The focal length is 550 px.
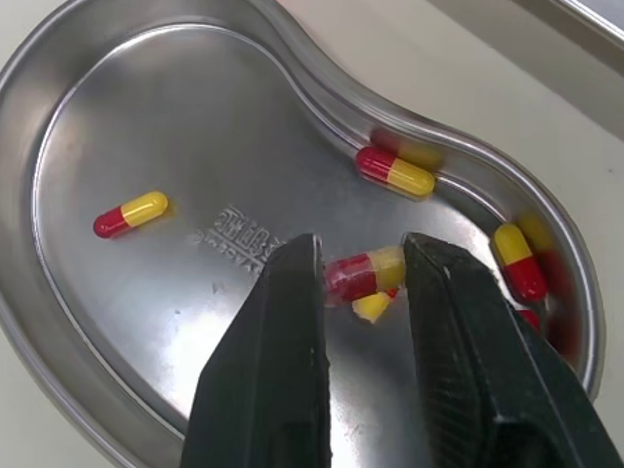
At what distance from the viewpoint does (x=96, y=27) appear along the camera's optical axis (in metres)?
0.162

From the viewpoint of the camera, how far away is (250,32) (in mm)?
161

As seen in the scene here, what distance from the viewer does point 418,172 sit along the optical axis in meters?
0.146

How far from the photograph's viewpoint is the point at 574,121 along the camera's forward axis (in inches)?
5.88

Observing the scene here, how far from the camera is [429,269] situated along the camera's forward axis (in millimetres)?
84

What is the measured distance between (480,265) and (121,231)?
115 millimetres

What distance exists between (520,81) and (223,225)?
9.5cm

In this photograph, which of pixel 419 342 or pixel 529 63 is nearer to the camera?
pixel 419 342

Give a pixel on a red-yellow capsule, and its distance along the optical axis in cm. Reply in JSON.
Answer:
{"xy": [366, 272], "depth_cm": 11.0}

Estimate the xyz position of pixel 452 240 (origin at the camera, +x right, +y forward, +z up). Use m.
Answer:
(0.037, 0.147, -0.002)

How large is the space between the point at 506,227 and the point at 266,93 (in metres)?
0.078

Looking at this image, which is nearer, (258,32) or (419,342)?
(419,342)

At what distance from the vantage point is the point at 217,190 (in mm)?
160

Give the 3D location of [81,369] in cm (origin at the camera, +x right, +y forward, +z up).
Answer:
(-6.4, 15.4, -3.7)

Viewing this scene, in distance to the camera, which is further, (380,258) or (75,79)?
(75,79)

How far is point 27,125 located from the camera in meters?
0.164

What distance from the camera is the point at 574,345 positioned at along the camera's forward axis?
4.94 inches

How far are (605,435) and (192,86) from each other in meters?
0.143
